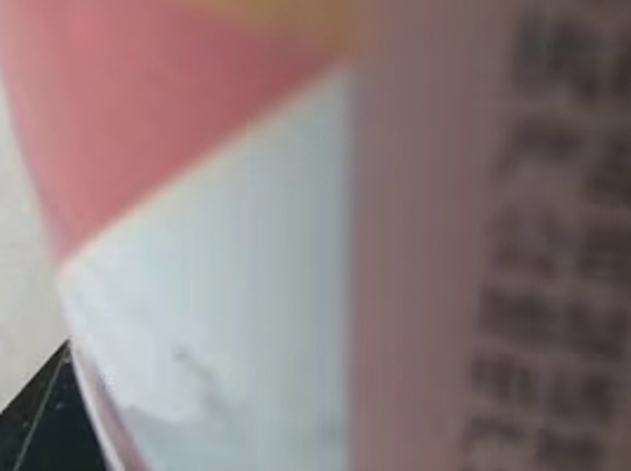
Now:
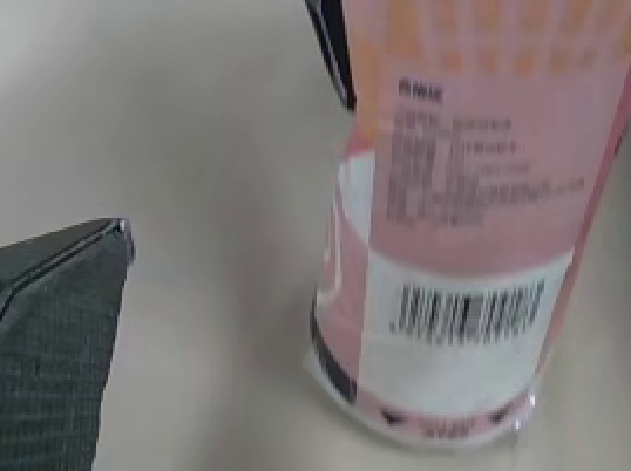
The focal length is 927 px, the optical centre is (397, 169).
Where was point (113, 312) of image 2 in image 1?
on the gripper
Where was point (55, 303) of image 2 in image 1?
on the gripper
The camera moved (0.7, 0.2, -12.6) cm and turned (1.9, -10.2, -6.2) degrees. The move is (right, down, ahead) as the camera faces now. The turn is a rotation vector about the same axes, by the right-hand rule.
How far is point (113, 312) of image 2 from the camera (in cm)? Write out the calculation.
In image 1: it moves with the camera, so can't triangulate
Estimated depth: about 9.9 cm
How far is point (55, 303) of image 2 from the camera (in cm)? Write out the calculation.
In image 1: it moves with the camera, so can't triangulate
Estimated depth: about 8.2 cm
